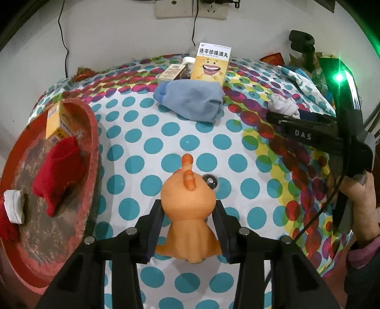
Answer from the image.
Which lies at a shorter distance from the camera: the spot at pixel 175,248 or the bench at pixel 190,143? The spot at pixel 175,248
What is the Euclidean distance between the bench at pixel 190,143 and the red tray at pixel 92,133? ~119 millimetres
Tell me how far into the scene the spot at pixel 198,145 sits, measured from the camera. ~177 millimetres
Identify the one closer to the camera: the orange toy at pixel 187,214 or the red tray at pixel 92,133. The orange toy
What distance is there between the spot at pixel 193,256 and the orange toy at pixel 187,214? ~32 millimetres
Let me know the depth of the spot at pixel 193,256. ~87 millimetres
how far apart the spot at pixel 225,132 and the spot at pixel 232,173 ~59 millimetres
